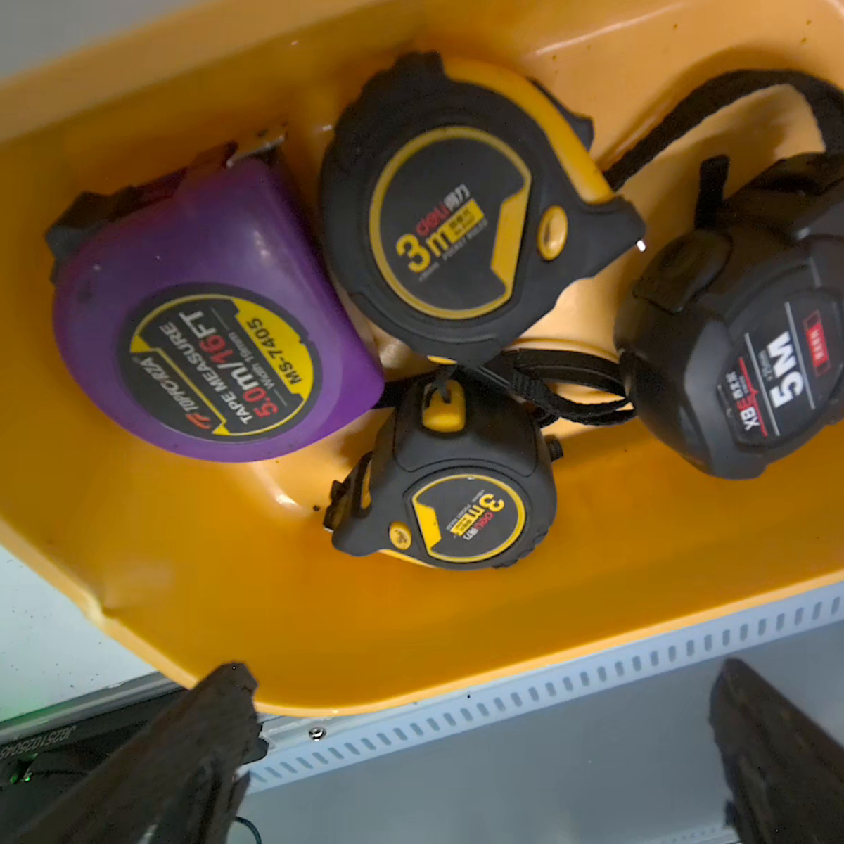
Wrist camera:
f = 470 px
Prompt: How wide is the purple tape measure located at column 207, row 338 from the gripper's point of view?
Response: My estimate is 6.2cm.

